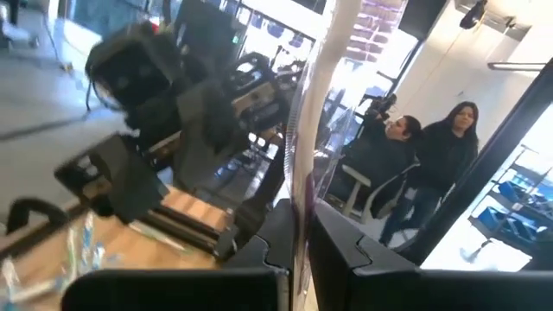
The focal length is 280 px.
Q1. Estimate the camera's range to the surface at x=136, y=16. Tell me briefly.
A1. About 4.19 metres from the camera.

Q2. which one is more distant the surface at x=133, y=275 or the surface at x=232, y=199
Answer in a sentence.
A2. I'd go with the surface at x=232, y=199.

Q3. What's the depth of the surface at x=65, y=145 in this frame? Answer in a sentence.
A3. I'd say 2.17 metres.

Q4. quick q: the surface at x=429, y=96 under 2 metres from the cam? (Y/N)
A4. N

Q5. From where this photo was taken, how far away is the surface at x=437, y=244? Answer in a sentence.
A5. I'd say 0.60 metres.

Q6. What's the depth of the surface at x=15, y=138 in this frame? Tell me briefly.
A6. Looks like 2.01 metres.

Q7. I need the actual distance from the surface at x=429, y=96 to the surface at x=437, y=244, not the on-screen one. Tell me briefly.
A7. About 4.30 metres.

